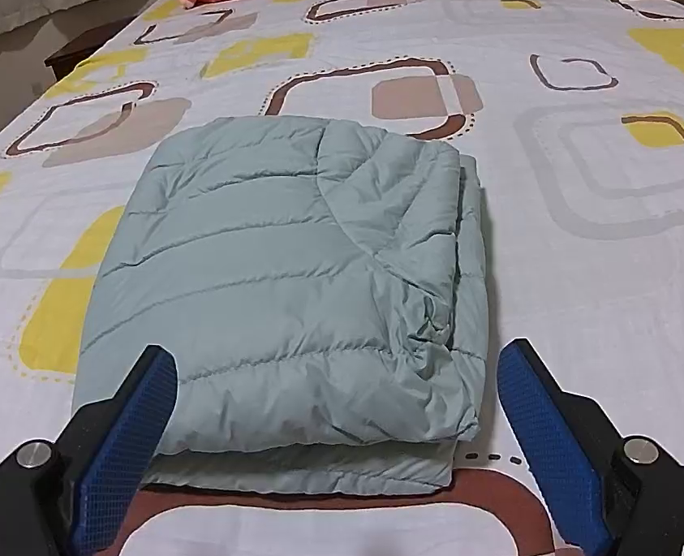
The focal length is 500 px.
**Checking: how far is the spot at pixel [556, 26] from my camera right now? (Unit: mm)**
approx. 710 millimetres

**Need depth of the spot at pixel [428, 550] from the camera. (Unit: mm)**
approx. 209 millimetres

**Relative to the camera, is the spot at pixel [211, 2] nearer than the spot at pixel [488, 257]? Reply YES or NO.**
NO

